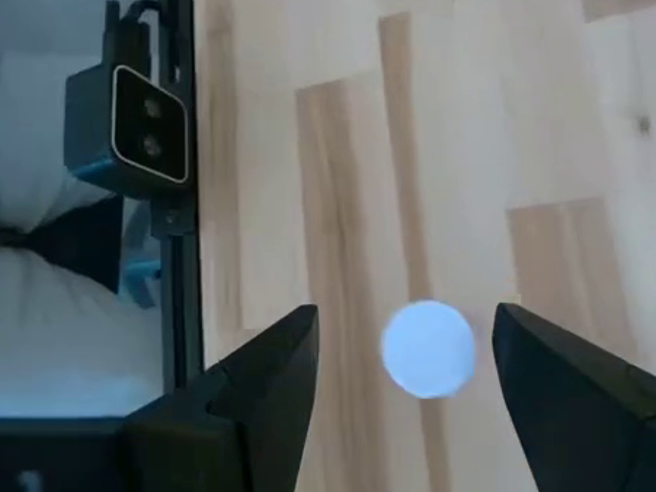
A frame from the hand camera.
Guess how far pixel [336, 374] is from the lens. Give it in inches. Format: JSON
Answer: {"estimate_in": 8.0}
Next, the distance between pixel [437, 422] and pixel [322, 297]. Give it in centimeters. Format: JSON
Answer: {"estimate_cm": 7.1}
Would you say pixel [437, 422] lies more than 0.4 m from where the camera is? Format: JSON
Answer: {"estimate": false}
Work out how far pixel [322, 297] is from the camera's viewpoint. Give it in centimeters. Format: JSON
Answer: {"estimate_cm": 21.0}
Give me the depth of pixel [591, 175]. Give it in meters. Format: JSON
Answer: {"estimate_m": 0.178}
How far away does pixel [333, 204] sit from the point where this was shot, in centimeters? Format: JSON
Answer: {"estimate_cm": 21.5}
